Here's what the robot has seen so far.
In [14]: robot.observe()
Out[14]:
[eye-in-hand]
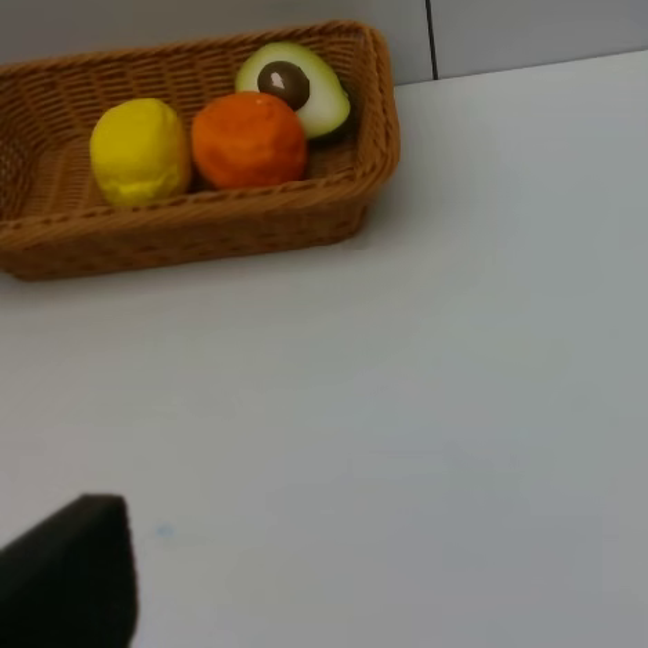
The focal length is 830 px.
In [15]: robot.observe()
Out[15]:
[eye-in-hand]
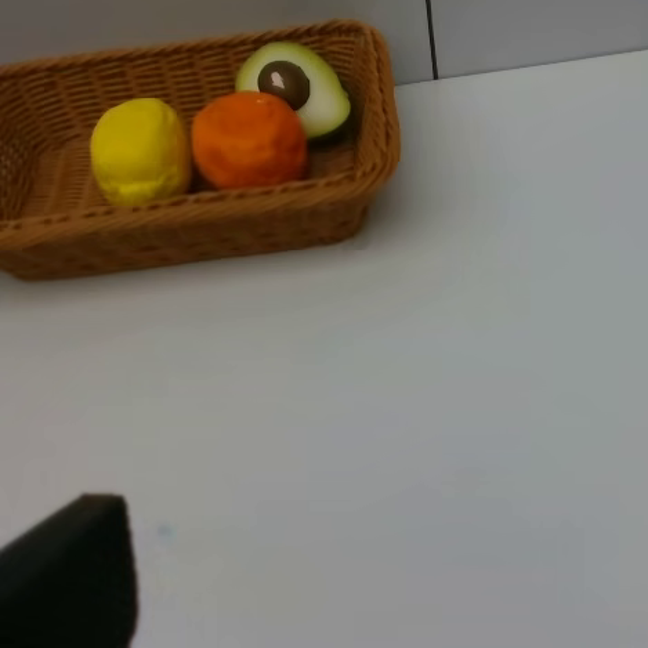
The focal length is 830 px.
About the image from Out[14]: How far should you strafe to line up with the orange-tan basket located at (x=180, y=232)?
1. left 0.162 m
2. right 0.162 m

1. left 0.162 m

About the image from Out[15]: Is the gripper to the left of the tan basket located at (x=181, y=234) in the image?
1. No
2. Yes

1. No

